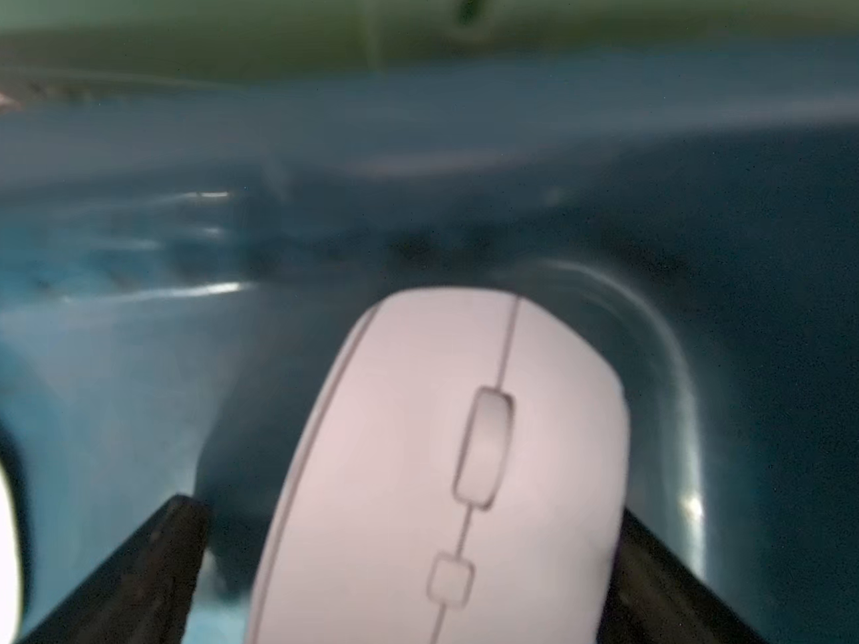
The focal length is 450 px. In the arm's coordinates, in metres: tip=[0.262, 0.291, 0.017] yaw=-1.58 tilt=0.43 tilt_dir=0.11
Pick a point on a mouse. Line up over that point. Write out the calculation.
Mouse: at (440, 454)
Going straight down, the gripper lands at: (385, 522)
Error right in the image: about 0.010 m
Error up in the image: about 0.025 m
Image right, in the arm's axes = (cos(yaw), sin(yaw)) = (cos(-1.58), sin(-1.58)) = (-0.009, -1.000)
Image up, in the arm's axes = (-sin(yaw), cos(yaw)) = (1.000, -0.009)
Move = error right * image right + error up * image up = 0.010 * (-0.009, -1.000) + 0.025 * (1.000, -0.009) = (0.025, -0.010) m
New position = tip + move = (0.262, 0.291) + (0.025, -0.010) = (0.287, 0.281) m
Length of the move = sqrt(0.025^2 + (-0.010)^2) = 0.027 m
Lined up before moving (within 0.02 m)? 0.027 >= 0.02, so no
